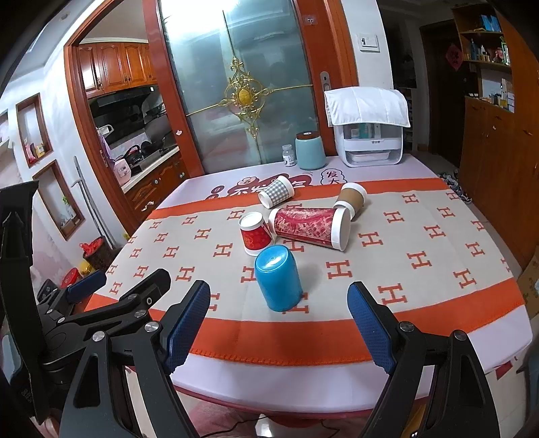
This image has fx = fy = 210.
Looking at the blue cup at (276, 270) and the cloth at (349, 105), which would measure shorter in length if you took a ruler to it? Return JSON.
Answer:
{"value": "blue cup"}
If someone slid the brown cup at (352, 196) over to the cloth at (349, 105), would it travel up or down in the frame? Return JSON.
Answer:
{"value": "up"}
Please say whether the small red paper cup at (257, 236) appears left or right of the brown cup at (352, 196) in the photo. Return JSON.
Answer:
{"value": "left"}
